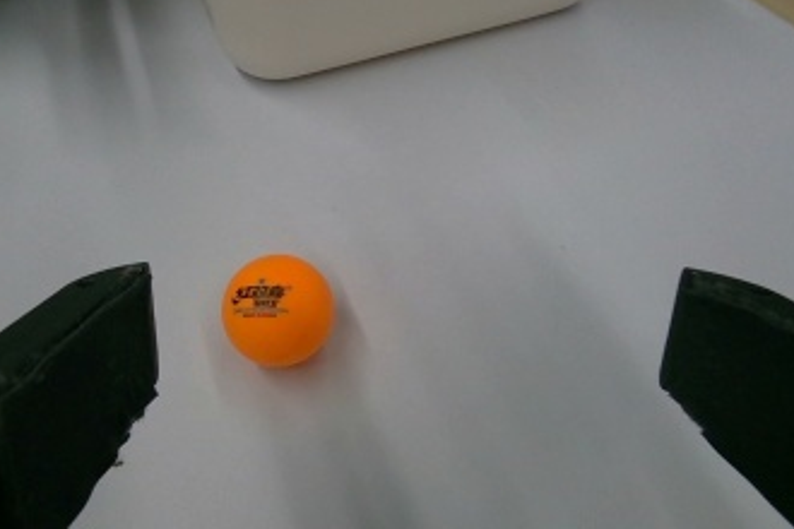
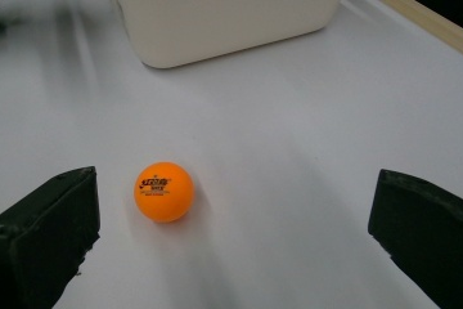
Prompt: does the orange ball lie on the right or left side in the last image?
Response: Left

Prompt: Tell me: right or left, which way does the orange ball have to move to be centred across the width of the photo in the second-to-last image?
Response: Right

